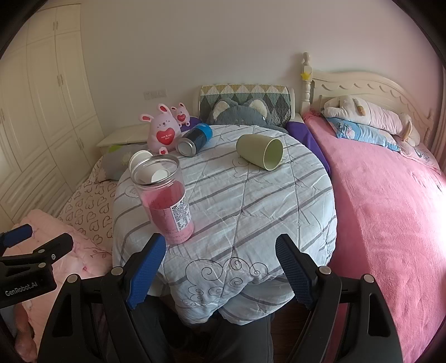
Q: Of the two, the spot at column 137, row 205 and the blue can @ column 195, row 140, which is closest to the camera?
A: spot at column 137, row 205
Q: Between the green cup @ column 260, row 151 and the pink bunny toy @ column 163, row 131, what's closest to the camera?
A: green cup
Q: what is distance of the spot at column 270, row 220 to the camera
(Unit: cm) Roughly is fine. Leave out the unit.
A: 29
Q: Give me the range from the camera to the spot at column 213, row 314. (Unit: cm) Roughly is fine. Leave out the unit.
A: 35
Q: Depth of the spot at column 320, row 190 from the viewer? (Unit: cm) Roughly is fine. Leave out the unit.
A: 33
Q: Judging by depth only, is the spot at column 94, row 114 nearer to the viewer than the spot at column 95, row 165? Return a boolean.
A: False
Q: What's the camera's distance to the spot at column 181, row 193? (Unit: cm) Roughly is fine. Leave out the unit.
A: 23
